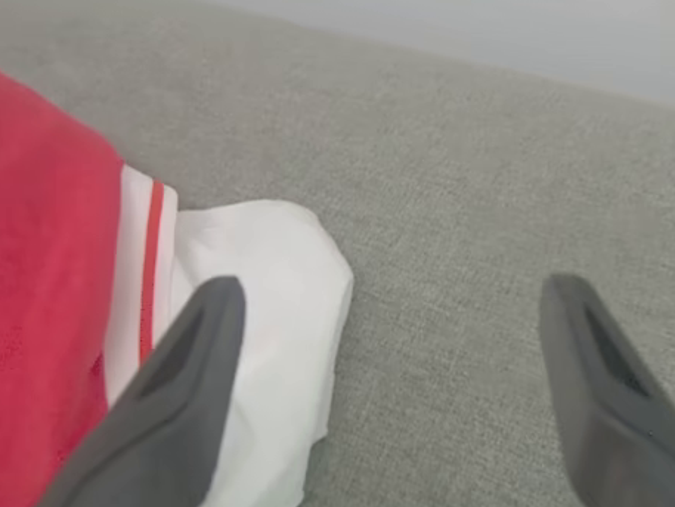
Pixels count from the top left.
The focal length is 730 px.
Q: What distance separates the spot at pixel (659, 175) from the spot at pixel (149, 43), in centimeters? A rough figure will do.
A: about 26cm
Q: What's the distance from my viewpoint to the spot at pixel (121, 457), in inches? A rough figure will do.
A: about 3in
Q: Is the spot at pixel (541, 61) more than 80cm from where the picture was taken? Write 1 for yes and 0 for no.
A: 0
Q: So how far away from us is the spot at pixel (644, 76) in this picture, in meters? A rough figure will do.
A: about 0.45m
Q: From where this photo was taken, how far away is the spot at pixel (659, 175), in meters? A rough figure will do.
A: about 0.29m
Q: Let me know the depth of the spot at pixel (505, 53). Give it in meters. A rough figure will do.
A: about 0.48m
